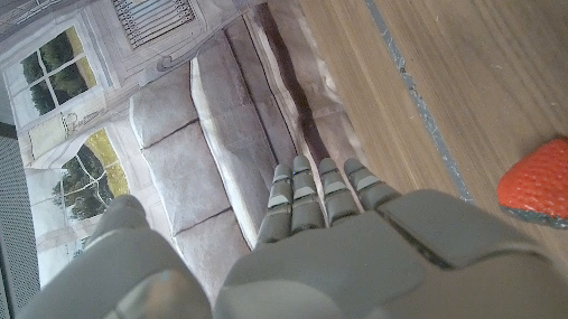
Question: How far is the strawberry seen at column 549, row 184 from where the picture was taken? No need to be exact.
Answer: 15 centimeters from the camera.

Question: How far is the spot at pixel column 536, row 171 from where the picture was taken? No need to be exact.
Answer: 15 centimeters from the camera.

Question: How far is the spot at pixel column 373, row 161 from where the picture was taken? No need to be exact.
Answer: 50 centimeters from the camera.

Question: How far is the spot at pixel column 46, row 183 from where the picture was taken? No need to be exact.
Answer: 63 centimeters from the camera.

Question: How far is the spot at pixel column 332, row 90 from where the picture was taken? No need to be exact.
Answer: 59 centimeters from the camera.

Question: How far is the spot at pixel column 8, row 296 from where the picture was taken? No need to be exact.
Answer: 105 centimeters from the camera.

